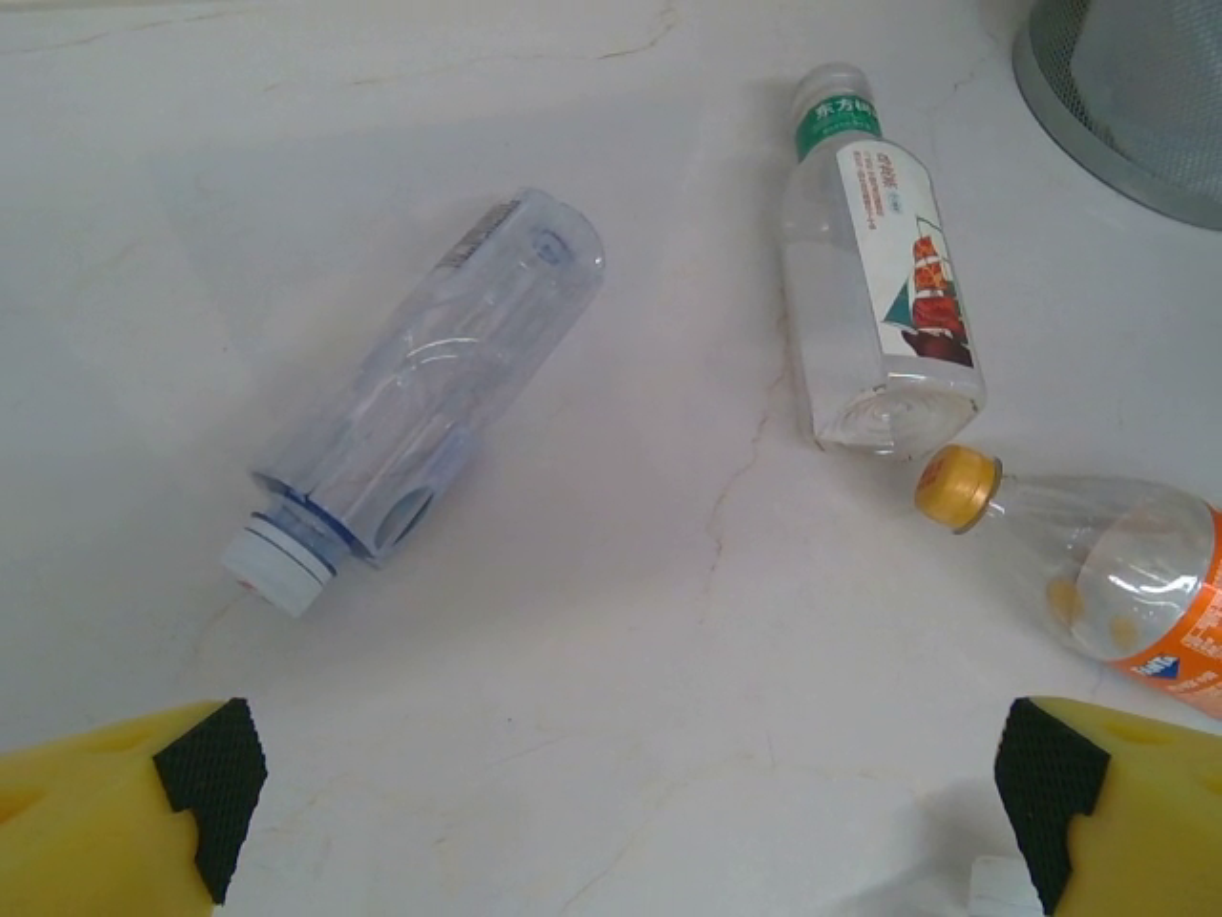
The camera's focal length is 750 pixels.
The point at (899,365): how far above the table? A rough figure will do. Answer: 7 centimeters
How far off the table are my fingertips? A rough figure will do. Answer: 17 centimeters
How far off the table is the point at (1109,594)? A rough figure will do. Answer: 4 centimeters
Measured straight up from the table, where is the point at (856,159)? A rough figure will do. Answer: 6 centimeters
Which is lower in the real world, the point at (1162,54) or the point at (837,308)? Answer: The point at (837,308)
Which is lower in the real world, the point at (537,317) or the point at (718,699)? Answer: The point at (718,699)
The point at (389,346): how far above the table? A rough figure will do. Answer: 5 centimeters
